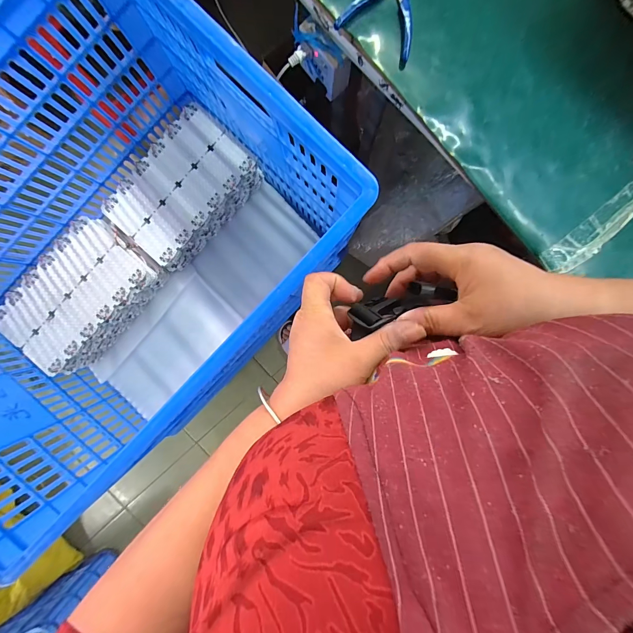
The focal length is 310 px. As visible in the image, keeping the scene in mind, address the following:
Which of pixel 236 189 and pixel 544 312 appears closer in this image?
pixel 544 312

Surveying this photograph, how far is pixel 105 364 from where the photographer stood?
77.4 cm

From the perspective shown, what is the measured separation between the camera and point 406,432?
0.145 meters

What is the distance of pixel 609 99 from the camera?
452mm

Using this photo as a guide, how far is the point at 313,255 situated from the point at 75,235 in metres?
0.598

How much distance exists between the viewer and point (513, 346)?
0.546 ft

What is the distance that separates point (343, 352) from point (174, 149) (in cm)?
65.0

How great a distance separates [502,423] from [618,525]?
0.146ft

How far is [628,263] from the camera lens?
0.460 m

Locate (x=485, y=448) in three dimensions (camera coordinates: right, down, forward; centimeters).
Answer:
(7.0, 5.5, 12.8)

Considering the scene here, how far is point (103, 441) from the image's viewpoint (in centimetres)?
65.4

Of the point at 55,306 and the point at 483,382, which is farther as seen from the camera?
the point at 55,306

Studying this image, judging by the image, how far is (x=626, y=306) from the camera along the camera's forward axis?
0.608 feet

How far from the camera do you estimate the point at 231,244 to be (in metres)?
0.755

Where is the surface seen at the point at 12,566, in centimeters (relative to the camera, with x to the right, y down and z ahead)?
(-38.4, 31.6, 39.0)

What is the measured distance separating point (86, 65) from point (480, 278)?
626mm

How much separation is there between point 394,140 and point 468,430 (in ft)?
3.194

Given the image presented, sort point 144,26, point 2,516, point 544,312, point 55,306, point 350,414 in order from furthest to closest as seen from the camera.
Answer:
1. point 55,306
2. point 144,26
3. point 2,516
4. point 544,312
5. point 350,414

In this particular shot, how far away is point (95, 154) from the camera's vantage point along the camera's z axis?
1.901ft

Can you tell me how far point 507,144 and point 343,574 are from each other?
547 mm

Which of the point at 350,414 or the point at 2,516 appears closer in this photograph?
the point at 350,414

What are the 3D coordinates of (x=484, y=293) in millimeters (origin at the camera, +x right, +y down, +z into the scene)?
(117, -16, 214)

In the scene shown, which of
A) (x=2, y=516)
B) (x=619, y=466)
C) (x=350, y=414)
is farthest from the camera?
(x=2, y=516)
